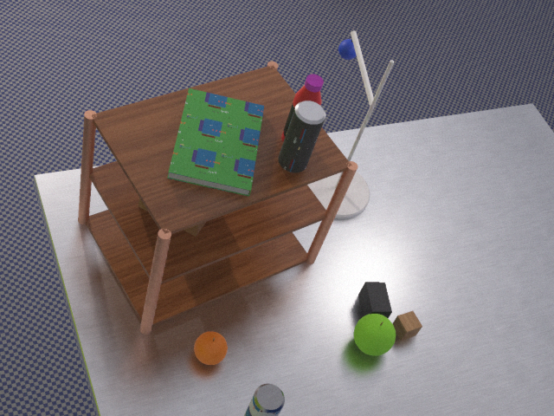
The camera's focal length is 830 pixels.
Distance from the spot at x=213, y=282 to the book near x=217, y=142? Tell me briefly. The distance of the book near x=217, y=142 from the spot at x=213, y=282 is about 1.1 ft.
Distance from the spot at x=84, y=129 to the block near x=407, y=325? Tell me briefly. The distance of the block near x=407, y=325 from the spot at x=84, y=129 is about 2.4 ft.
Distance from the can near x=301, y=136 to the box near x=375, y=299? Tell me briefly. The distance of the box near x=375, y=299 from the can near x=301, y=136 is about 1.4 ft.
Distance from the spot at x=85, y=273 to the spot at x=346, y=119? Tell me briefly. The distance of the spot at x=346, y=119 from the spot at x=85, y=273 is about 5.1 ft.
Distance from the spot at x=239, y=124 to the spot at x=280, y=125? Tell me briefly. The distance of the spot at x=280, y=125 from the spot at x=239, y=124 is about 0.3 ft.
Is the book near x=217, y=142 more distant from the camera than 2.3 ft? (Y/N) Y
